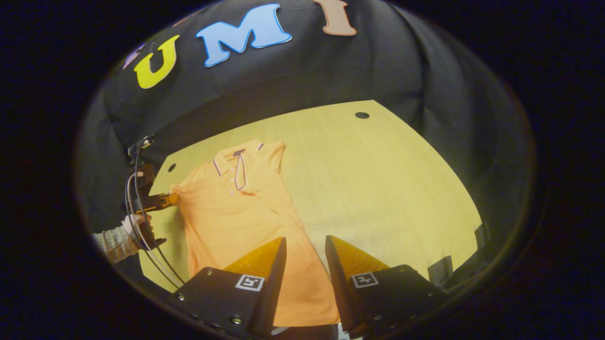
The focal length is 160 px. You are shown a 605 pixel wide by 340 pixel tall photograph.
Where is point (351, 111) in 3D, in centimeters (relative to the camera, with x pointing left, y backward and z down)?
(-18.7, -52.2, -27.5)

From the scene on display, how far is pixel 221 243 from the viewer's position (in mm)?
255

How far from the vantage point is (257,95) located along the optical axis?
514 millimetres

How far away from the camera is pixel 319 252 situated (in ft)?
0.73

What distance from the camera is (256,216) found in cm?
29.2

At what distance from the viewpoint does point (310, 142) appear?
0.43 meters

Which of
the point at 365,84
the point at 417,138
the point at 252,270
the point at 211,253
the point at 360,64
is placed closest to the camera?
the point at 252,270

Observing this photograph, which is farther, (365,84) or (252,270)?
(365,84)

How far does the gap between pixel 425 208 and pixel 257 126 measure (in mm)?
630

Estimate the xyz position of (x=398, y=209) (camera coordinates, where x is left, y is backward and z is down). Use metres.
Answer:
(-0.179, -0.237, 0.077)

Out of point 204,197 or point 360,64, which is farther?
point 360,64

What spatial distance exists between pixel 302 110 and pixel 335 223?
0.54m

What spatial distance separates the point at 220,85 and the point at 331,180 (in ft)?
1.91

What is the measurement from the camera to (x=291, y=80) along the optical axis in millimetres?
488

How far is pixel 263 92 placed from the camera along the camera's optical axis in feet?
1.67

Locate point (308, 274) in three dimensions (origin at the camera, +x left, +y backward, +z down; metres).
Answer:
(-0.009, -0.194, 0.186)

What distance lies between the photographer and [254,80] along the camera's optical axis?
0.46 metres

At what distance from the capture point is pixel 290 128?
0.51 m

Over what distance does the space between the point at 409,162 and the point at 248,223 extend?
0.40m

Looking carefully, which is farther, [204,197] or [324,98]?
[324,98]

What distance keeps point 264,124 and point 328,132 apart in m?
0.28

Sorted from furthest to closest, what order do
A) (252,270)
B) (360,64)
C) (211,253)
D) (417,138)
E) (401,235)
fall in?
(360,64) → (417,138) → (211,253) → (401,235) → (252,270)

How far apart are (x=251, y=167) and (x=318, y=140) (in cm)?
21.1
